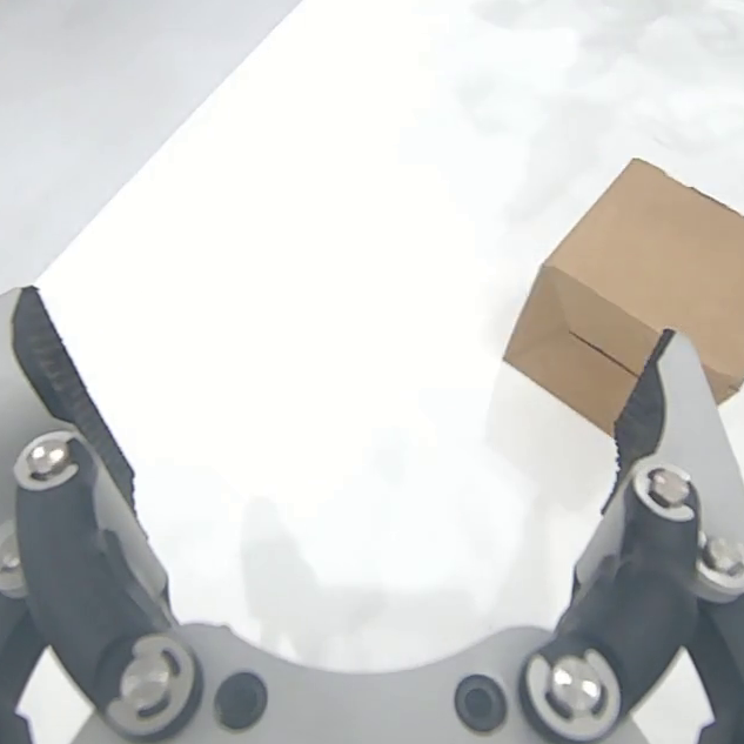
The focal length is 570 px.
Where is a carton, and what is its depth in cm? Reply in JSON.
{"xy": [665, 287], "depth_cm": 21.0}
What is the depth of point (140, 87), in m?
1.378
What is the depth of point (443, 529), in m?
0.238
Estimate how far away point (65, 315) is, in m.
0.296
